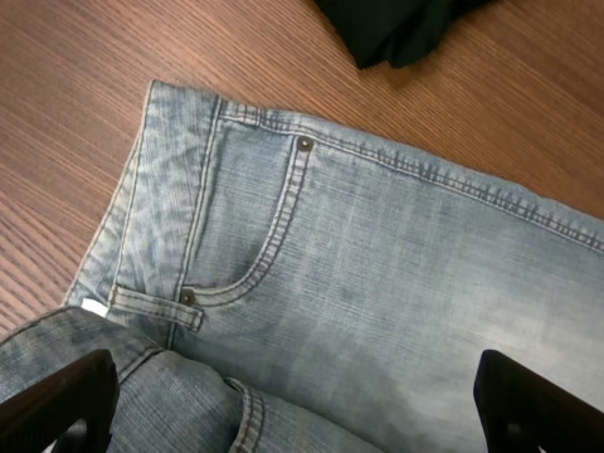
Distance the end effector must still advance to come level with the black garment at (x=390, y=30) (mm)? Reply in plain English. -> In the gripper's forward direction, the gap from the tips to the black garment measures 170 millimeters.
Where's the pale denim shorts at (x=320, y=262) relative to the claw, left or right? Reply in plain English. -> To reach the pale denim shorts, the hand has to go right.
How much more must the gripper move forward for its fingers to be level with the pale denim shorts (mm)? Reply in plain English. -> Counting only the direction the gripper points, the pale denim shorts are ahead of the jaw tips by 145 millimeters.
